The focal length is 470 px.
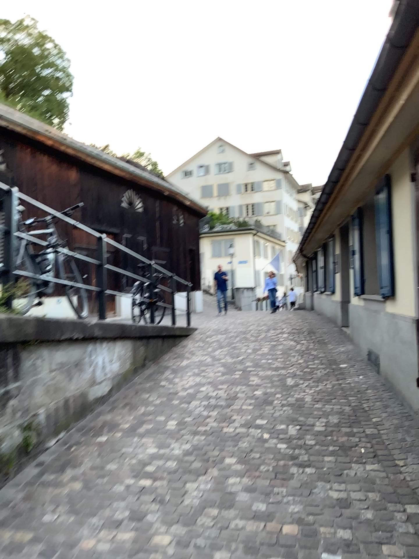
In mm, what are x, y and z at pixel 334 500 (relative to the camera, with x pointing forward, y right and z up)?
(2760, 744, -1345)

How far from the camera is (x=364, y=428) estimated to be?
3863mm

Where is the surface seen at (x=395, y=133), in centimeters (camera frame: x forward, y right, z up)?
(376, 151, 113)

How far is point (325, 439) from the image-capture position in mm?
3664

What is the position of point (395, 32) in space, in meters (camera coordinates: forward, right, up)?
(2.64, 1.06, 1.37)

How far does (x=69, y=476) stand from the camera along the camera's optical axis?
313 cm

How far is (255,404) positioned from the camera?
4.61m

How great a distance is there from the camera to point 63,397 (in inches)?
157

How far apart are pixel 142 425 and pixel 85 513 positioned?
4.65 ft

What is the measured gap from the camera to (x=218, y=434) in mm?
3820

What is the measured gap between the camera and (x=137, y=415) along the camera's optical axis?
4.39 m

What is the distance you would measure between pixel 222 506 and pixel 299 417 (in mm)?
1630

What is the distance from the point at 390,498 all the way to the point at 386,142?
2.79 meters

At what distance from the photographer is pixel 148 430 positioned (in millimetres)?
3975

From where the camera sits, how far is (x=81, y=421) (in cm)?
426

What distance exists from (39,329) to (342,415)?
2720mm
